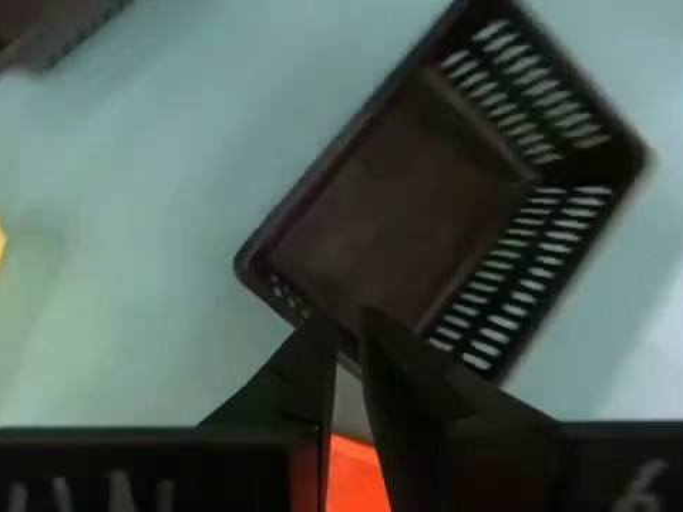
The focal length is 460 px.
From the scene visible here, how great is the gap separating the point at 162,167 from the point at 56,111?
46 mm

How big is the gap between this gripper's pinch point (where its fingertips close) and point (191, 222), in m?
0.116

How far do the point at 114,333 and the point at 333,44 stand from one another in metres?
0.163

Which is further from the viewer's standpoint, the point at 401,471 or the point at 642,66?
the point at 642,66

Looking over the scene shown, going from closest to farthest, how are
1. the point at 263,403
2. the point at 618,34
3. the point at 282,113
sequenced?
the point at 263,403 → the point at 282,113 → the point at 618,34

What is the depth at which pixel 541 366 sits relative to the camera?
0.257 meters

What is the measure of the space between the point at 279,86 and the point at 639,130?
8.47 inches

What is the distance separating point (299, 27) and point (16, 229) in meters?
0.150

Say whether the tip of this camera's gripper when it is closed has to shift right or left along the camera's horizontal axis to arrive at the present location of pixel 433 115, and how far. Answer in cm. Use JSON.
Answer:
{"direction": "right", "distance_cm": 4.1}

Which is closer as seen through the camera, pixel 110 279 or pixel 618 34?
pixel 110 279

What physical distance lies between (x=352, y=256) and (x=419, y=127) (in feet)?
0.240

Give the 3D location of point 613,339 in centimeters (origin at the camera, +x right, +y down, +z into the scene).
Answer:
(15.6, 4.8, 27.4)

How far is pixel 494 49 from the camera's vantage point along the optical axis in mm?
210

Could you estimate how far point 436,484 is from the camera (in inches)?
2.41

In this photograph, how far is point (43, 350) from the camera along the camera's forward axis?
0.177m

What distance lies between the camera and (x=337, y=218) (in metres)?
0.217

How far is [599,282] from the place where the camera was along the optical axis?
0.270 meters

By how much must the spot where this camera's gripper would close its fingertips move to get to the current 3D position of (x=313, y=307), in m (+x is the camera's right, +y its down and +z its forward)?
(-0.017, 0.006, 0.102)

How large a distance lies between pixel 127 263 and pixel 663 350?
303mm

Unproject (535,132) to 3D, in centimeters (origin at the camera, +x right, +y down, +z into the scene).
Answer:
(9.5, -6.1, 23.3)

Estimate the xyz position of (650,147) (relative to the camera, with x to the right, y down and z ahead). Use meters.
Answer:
(0.183, -0.065, 0.282)

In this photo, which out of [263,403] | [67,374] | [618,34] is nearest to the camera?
[263,403]

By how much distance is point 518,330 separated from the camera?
0.194 metres

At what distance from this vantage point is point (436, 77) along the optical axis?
0.234 metres

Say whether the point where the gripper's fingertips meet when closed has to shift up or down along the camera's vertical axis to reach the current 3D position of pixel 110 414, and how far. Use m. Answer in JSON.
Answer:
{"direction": "down", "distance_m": 0.048}

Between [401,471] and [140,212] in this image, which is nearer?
[401,471]

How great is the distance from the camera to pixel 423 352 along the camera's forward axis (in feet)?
0.263
